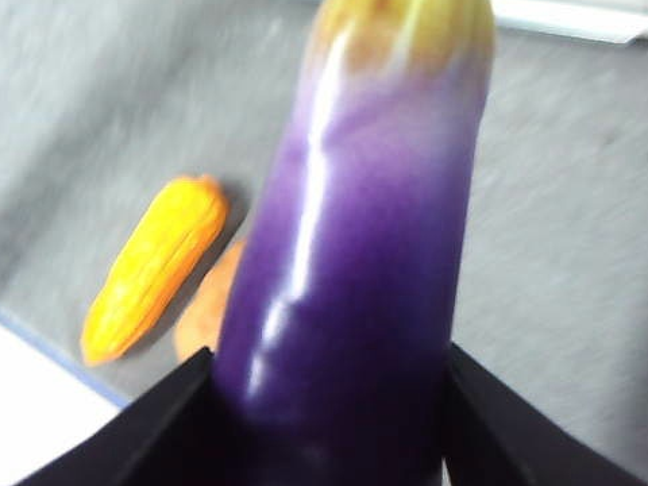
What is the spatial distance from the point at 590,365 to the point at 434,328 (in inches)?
9.41

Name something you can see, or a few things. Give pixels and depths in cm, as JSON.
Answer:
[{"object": "corn cob", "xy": [157, 262], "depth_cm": 39.0}, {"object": "grey table", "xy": [582, 235], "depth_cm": 32.8}, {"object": "eggplant", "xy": [353, 276], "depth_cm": 9.3}, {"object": "potato", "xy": [201, 308], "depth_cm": 34.4}]

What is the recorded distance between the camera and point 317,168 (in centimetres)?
9.6

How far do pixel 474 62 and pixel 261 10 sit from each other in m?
0.430

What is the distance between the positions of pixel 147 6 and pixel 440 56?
0.528 meters

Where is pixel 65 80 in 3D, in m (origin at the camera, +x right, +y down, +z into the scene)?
(-0.240, -0.151, 0.561)

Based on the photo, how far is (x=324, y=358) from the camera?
3.63 inches

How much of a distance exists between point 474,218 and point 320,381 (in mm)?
280

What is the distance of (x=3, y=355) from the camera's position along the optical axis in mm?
455

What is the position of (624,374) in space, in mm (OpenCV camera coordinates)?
(144, 63, 297)

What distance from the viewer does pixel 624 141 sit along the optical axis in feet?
1.108

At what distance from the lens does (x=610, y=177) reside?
13.12 inches

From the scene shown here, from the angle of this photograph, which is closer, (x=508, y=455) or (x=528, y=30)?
(x=508, y=455)

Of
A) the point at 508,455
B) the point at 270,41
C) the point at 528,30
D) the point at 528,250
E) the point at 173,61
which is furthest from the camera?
the point at 173,61

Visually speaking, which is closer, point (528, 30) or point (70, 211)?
point (528, 30)

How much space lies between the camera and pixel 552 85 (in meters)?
0.367

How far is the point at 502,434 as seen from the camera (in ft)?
0.277

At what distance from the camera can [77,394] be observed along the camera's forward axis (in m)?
0.415
